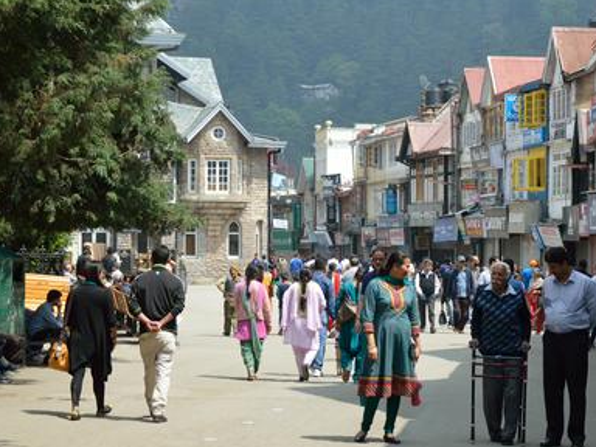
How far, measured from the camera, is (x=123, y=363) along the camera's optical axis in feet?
86.4

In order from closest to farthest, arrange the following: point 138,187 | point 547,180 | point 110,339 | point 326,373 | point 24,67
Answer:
point 110,339, point 24,67, point 326,373, point 138,187, point 547,180

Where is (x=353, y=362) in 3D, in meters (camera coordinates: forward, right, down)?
(23.89, 0.81, 2.05)

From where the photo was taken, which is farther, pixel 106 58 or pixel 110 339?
pixel 106 58

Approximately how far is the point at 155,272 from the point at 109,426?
182 cm

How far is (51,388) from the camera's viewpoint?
20.8 metres

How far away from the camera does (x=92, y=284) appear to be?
17.0 meters

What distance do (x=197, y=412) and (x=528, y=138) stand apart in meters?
54.8

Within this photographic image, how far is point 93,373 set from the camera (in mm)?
17023

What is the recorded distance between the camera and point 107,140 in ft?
103

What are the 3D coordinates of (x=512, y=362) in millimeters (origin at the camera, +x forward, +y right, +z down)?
(14584, 1940, 1254)

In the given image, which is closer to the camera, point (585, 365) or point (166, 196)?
point (585, 365)

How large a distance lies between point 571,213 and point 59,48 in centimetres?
4157

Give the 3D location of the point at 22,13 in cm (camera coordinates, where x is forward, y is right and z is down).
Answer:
(1922, -325, -248)

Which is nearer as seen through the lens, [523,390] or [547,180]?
[523,390]

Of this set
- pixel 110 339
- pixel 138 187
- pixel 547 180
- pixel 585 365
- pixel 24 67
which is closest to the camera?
pixel 585 365

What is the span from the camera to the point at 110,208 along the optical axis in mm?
33928

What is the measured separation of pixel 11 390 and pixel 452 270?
2257 centimetres

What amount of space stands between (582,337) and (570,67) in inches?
2007

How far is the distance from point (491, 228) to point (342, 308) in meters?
57.8

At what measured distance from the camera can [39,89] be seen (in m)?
22.4

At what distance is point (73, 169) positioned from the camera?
29365mm

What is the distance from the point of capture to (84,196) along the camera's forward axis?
32.9 metres
